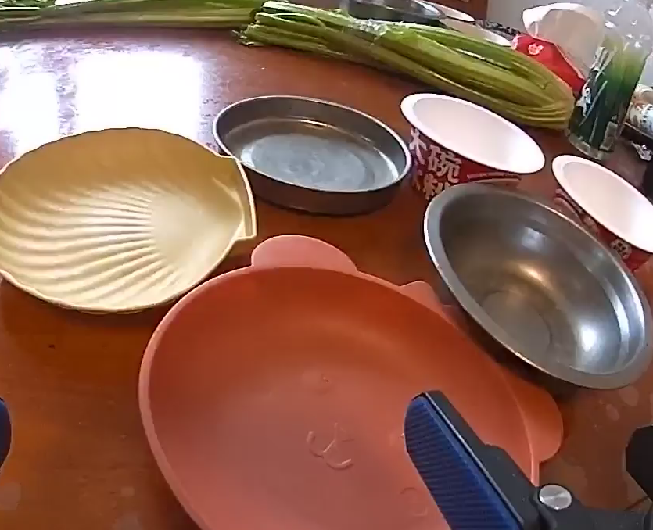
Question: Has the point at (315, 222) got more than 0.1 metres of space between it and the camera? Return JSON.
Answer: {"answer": true}

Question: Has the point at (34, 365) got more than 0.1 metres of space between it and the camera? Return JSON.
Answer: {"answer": true}

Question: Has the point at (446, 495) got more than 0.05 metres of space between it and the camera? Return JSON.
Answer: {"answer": true}

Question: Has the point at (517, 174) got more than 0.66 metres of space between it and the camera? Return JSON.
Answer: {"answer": false}

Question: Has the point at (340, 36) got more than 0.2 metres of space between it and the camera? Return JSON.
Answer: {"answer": true}

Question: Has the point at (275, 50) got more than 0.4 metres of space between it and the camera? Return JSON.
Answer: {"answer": true}

